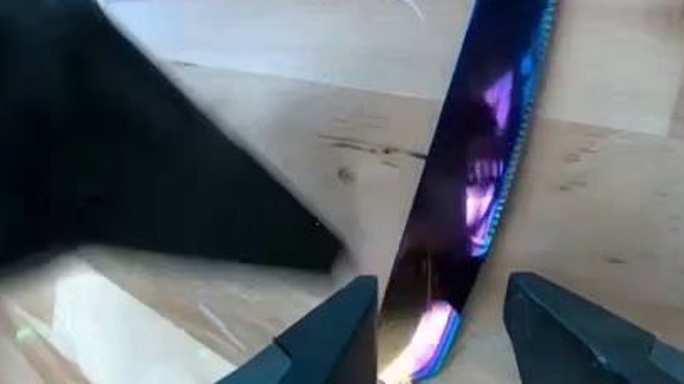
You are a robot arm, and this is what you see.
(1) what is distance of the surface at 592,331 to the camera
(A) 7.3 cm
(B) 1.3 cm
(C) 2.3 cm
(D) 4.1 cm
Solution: A
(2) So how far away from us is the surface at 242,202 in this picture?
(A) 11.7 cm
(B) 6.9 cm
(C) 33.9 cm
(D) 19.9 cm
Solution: A
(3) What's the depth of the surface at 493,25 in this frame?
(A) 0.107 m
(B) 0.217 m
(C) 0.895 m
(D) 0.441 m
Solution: A
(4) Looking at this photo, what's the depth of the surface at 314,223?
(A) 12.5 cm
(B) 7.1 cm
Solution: A
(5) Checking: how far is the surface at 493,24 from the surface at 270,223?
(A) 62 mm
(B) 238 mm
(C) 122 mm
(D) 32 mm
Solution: A
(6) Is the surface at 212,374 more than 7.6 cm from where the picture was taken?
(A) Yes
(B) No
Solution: A
